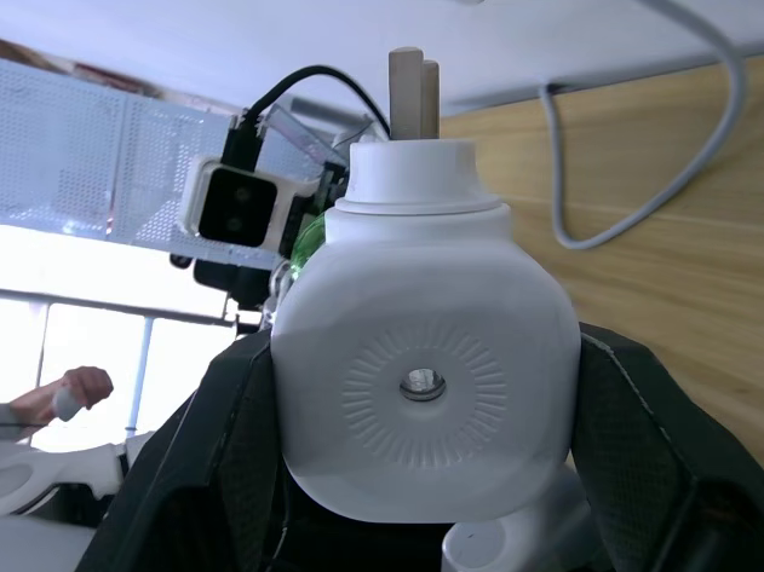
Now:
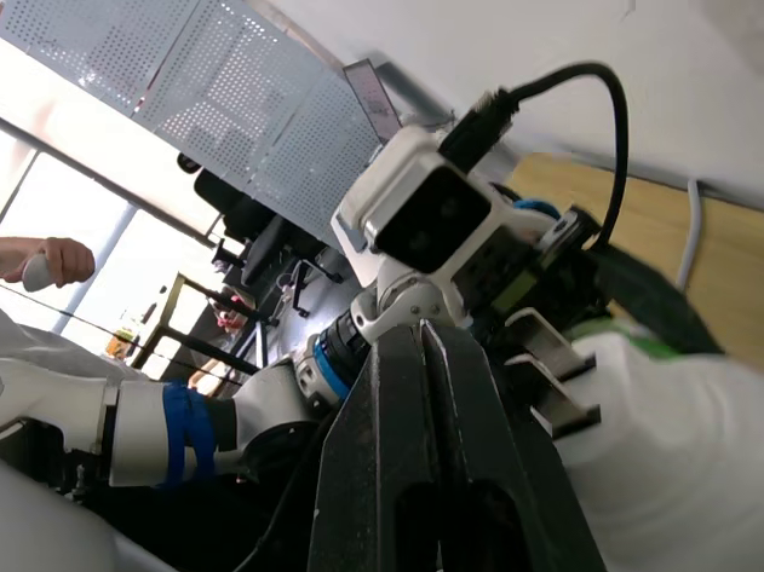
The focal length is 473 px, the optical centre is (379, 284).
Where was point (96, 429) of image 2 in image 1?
[116, 475]
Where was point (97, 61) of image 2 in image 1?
[60, 204]
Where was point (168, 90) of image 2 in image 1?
[129, 202]
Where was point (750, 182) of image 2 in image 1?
[574, 69]
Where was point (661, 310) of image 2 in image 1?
moved
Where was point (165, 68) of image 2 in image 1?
[118, 185]
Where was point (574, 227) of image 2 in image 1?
moved
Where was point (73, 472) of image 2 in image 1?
[108, 511]
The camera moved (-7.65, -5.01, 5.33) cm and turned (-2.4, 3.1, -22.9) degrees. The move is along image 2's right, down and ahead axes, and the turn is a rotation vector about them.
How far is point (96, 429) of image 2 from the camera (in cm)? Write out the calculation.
In image 1: (116, 475)
Lens distortion: small
Without the rotation = (116, 475) rotated by (2.4, -3.1, 22.9) degrees = (33, 335)
Shift in y = 335 - 429 = -94 px
Pixels from centre = 335 - 284 = 51 px
Depth = (focal length * move down - pixels from centre * move ahead) / shift = (473 * (-5.01) - 51 * 5.33) / (-94) = (-2369.73 - 271.83) / (-94) = -2641.56 / (-94) = 28.1 cm
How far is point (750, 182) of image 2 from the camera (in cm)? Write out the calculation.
In image 1: (574, 69)
Lens distortion: small
Without the rotation = (574, 69) rotated by (2.4, -3.1, 22.9) degrees = (619, 139)
Shift in x = 619 - 750 = -131 px
Pixels from centre = 619 - 379 = 240 px
Depth = (focal length * move right - pixels from centre * move ahead) / shift = (473 * (-7.65) - 240 * 5.33) / (-131) = (-3618.45 - 1279.2) / (-131) = -4897.65 / (-131) = 37.4 cm
